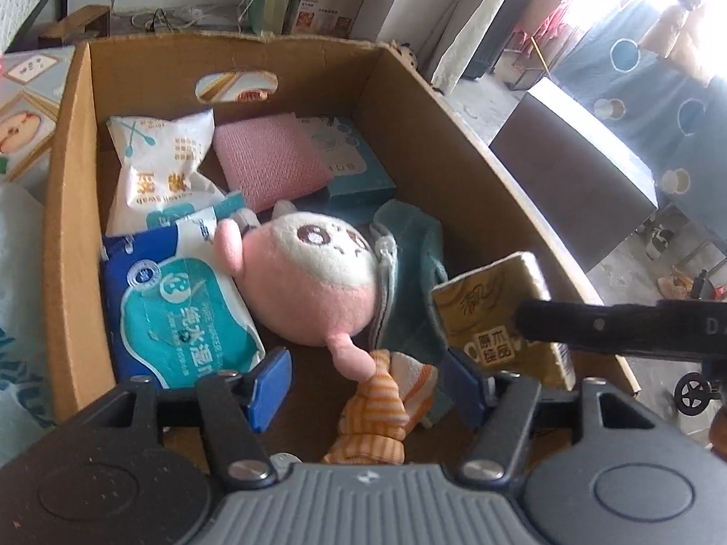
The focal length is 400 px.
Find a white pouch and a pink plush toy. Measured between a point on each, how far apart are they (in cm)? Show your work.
White pouch: at (160, 189), depth ≈ 27.2 cm
Pink plush toy: at (305, 270), depth ≈ 22.0 cm
Offset across the image ≈ 13.9 cm
Depth offset = 27.2 - 22.0 = 5.2 cm
Total distance = √(offset across the image² + depth offset²) = √(13.9² + 5.2²) = 14.8 cm
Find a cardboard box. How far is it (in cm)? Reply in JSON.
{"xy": [437, 163], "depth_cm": 33.2}
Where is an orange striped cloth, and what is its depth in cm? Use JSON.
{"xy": [387, 404], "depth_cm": 20.4}
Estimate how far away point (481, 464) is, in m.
0.061
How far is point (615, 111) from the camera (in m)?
1.876
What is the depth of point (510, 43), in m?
2.116
